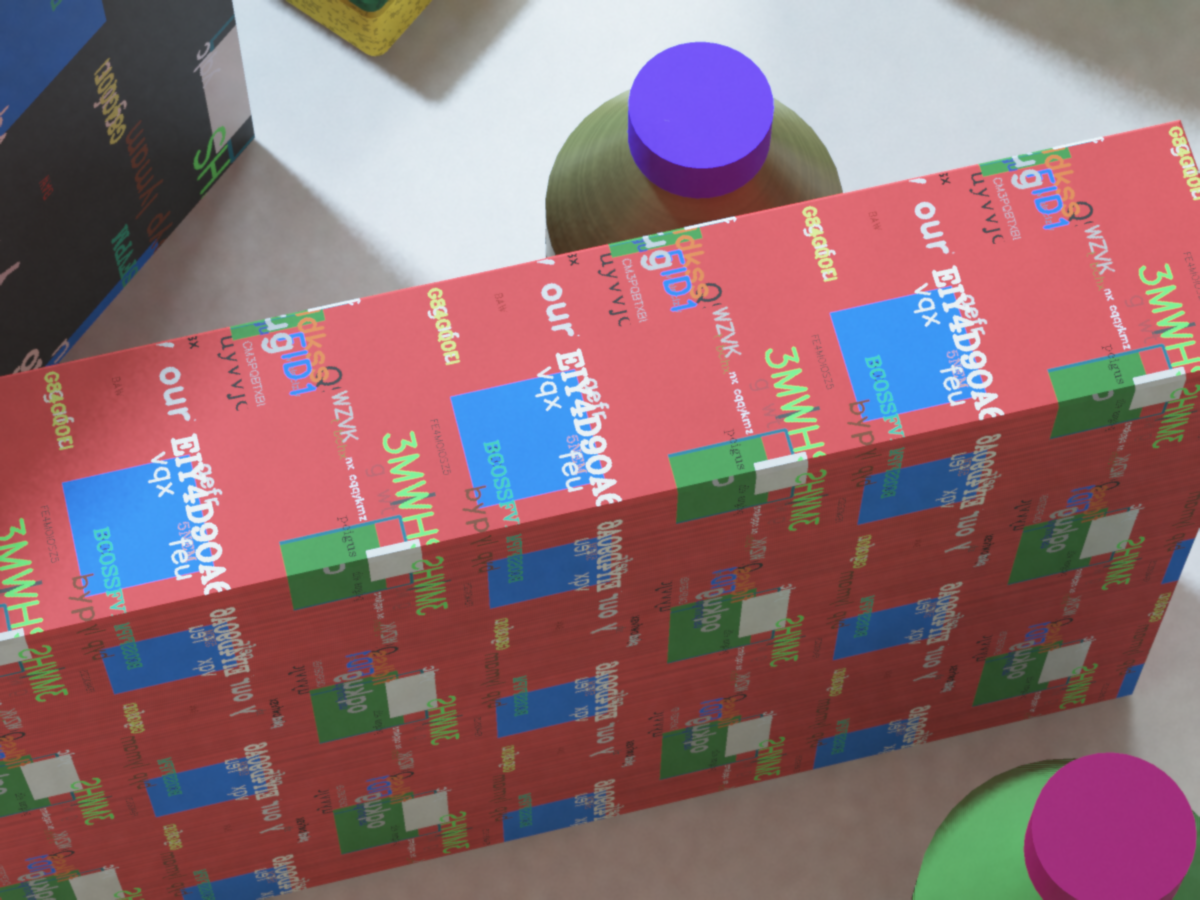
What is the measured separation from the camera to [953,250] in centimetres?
68.1

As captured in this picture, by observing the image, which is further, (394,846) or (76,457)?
(394,846)

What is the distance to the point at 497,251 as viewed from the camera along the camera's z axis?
0.89 metres

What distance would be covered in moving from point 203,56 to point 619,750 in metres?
0.20

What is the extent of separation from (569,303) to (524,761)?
137mm

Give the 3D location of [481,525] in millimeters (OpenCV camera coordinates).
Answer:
(-22, 14, 657)

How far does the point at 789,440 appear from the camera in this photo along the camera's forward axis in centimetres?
66.4

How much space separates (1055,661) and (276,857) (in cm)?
18.0

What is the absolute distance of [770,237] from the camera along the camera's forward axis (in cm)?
68.2

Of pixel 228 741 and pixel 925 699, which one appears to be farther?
pixel 925 699

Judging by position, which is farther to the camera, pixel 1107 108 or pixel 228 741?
pixel 1107 108

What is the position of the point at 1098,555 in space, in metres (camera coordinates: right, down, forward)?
(0.104, 0.022, 0.746)

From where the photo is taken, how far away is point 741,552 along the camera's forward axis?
2.280ft

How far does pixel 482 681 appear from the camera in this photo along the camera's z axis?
724 millimetres

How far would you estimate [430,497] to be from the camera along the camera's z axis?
0.66 meters

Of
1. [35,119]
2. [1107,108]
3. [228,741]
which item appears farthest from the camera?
[1107,108]

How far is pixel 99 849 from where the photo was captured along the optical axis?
75.8cm

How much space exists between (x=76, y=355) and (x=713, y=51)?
210 mm

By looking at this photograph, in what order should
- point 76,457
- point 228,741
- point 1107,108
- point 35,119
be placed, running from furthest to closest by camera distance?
point 1107,108, point 35,119, point 228,741, point 76,457

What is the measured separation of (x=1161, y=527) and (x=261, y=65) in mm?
286

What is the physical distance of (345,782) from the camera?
0.76 meters

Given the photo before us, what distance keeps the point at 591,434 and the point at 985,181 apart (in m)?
0.09

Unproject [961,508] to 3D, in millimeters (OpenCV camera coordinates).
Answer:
(71, 12, 702)
